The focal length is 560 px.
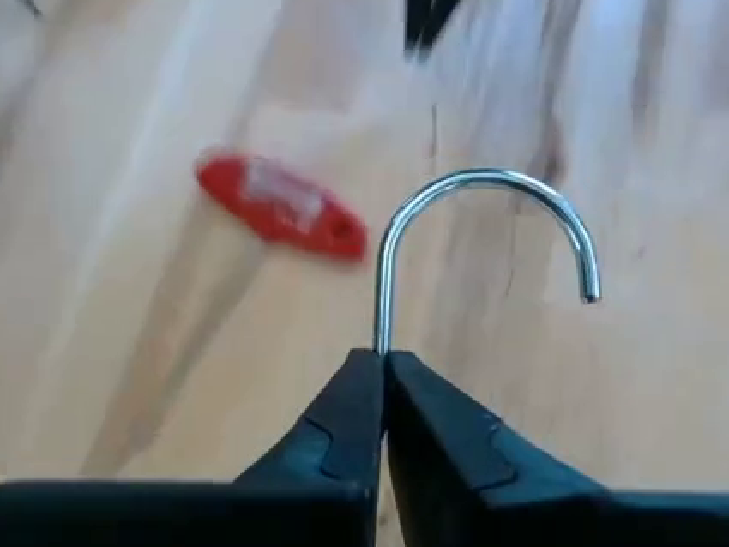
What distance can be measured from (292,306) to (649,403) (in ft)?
0.408

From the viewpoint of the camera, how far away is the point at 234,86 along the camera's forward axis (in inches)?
9.64

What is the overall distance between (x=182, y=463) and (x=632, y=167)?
197 mm

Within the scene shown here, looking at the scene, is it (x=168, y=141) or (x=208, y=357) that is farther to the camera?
(x=168, y=141)

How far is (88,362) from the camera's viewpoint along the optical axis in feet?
0.683

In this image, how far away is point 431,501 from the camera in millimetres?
69

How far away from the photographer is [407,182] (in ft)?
0.724

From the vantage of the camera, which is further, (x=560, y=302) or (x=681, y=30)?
(x=681, y=30)

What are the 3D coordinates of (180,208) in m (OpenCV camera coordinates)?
(-0.077, -0.027, 0.227)

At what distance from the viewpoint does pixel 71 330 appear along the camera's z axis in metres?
0.213

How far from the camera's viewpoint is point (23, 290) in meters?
0.221

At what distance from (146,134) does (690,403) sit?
0.765ft

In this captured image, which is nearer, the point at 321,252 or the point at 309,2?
the point at 321,252

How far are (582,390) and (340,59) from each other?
165 millimetres

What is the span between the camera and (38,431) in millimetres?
201

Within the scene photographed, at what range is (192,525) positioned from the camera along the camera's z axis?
0.112ft

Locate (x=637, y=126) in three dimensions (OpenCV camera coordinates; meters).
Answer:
(0.102, -0.056, 0.220)

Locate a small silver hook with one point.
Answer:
(489, 179)
